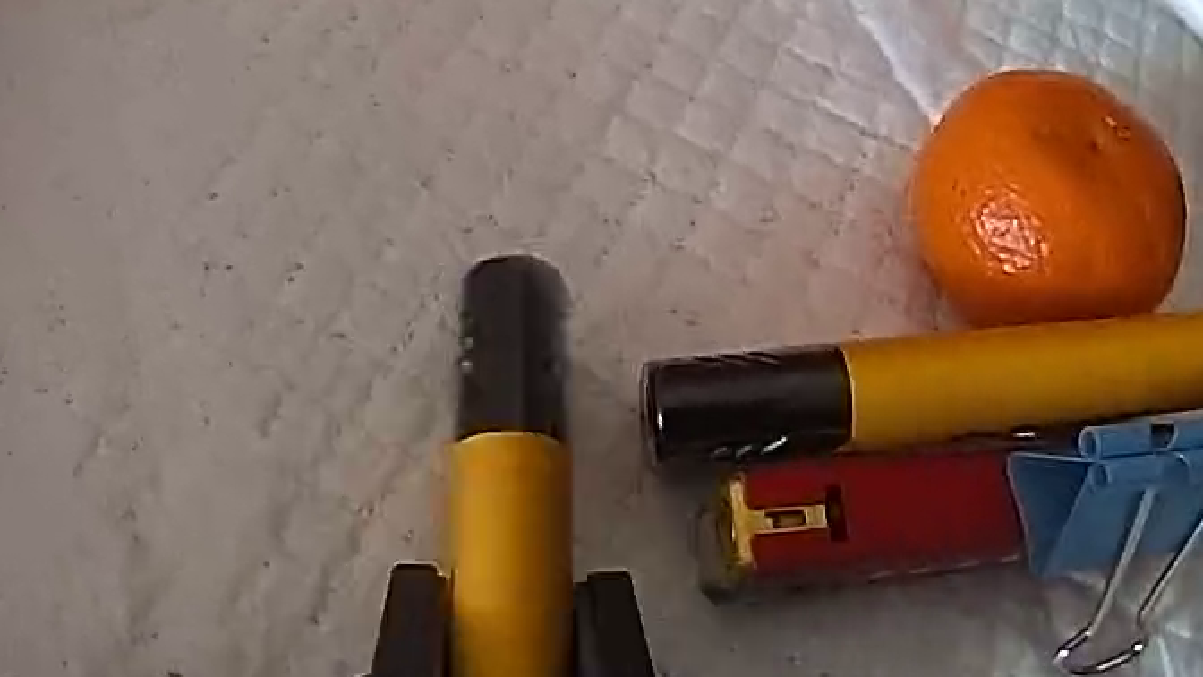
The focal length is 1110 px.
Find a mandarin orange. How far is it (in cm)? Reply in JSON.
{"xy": [1048, 197], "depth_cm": 12.8}
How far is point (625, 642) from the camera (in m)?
0.105
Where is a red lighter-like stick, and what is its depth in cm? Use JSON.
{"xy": [874, 529], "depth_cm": 11.7}
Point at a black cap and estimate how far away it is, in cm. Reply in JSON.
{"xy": [505, 432], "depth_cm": 12.0}
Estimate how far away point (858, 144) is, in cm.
16.4
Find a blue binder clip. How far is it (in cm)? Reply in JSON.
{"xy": [1160, 482], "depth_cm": 10.7}
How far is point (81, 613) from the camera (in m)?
0.125
